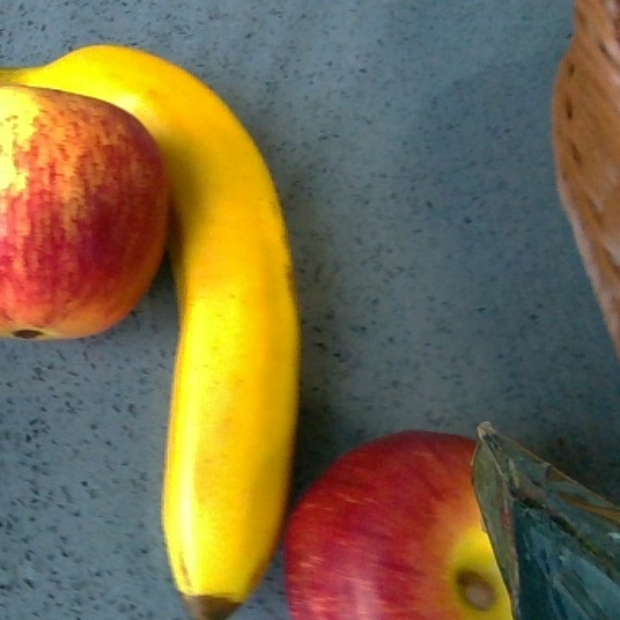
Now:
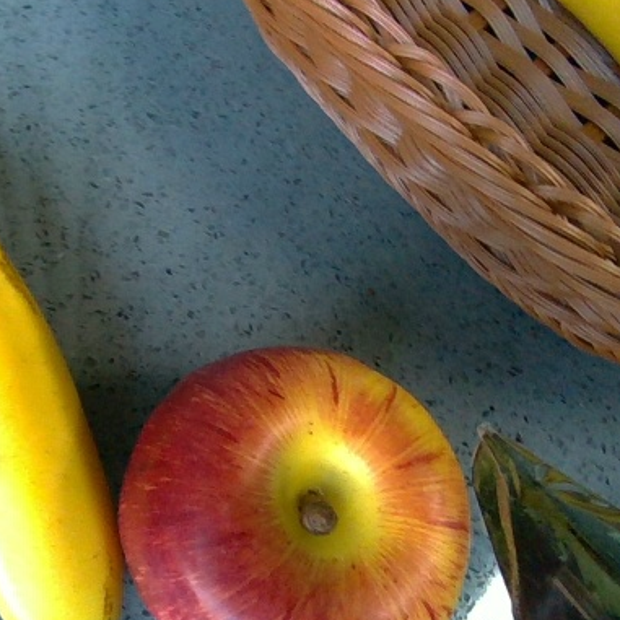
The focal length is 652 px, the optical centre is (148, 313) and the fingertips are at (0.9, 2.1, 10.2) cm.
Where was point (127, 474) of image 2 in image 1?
[324, 483]
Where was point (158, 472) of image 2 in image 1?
[364, 492]
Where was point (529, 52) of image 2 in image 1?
out of view
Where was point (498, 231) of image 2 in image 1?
out of view
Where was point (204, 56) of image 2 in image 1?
[496, 173]
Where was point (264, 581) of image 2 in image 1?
[422, 617]
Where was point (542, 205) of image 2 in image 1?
out of view
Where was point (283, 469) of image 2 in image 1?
[465, 543]
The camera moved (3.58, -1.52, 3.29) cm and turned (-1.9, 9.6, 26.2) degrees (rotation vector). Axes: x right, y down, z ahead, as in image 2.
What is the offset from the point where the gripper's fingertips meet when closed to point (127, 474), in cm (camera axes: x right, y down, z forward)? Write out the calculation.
Same point in image 1: (324, 483)
Lens distortion: small
Without the rotation = (324, 483) rotated by (1.9, -9.6, -26.2) degrees = (263, 388)
Shift in x = 263 - 127 = 136 px
Pixels from centre = 263 - 148 = 115 px
Depth = (focal length * move right - pixels from centre * move ahead) / shift = (652 * 3.58 - 115 * 3.29) / 136 = (2334.16 - 378.35) / 136 = 1955.81 / 136 = 14.4 cm
Right of the camera = (x - centre x) * depth / focal length = (127 - 148) * 14.4 / 652 = -0.5 cm
Down from the camera = (y - centre y) * depth / focal length = (474 - 313) * 14.4 / 652 = 3.6 cm
Offset = (right, down, depth) - fingertips = (-0.5, 3.6, 14.4) - (0.9, 2.1, 10.2) = (-1.4, 1.5, 4.2) cm
If I closed now, would that point be between the fingertips? no
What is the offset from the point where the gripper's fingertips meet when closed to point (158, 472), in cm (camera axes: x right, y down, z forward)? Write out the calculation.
Same point in image 1: (364, 492)
Lens distortion: small
Without the rotation = (364, 492) rotated by (1.9, -9.6, -26.2) degrees = (299, 378)
Shift in x = 299 - 158 = 141 px
Pixels from centre = 299 - 148 = 151 px
Depth = (focal length * move right - pixels from centre * move ahead) / shift = (652 * 3.58 - 151 * 3.29) / 141 = (2334.16 - 496.79) / 141 = 1837.37 / 141 = 13.0 cm
Right of the camera = (x - centre x) * depth / focal length = (158 - 148) * 13.0 / 652 = 0.2 cm
Down from the camera = (y - centre y) * depth / focal length = (472 - 313) * 13.0 / 652 = 3.2 cm
Offset = (right, down, depth) - fingertips = (0.2, 3.2, 13.0) - (0.9, 2.1, 10.2) = (-0.7, 1.1, 2.8) cm
If I closed now, would that point be between the fingertips? no
